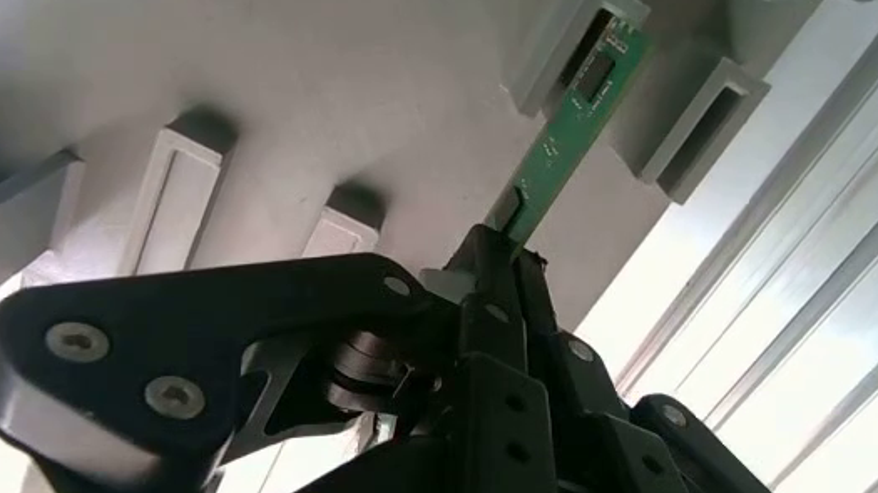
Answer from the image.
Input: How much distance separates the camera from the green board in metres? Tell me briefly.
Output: About 0.151 m from the camera.
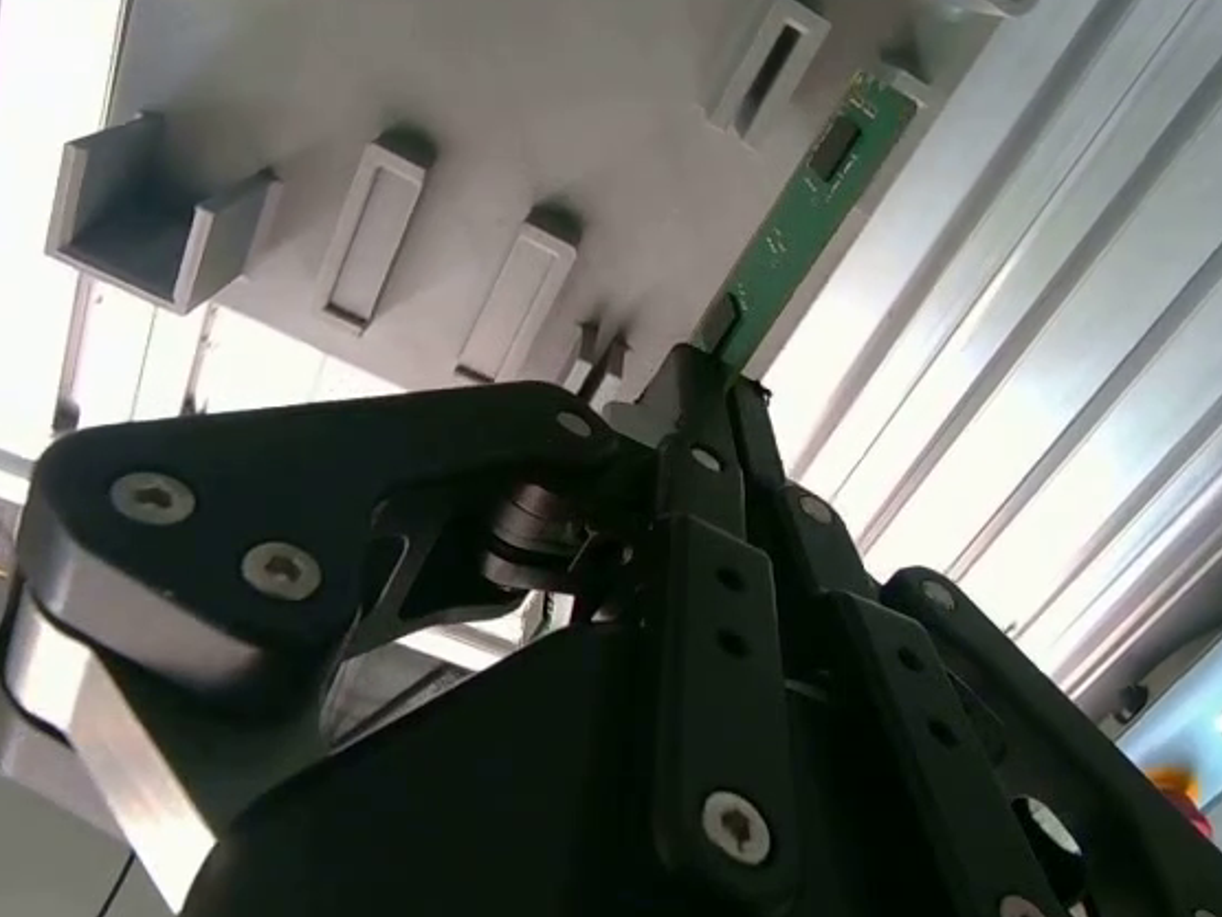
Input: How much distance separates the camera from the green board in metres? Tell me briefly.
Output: About 0.156 m from the camera.
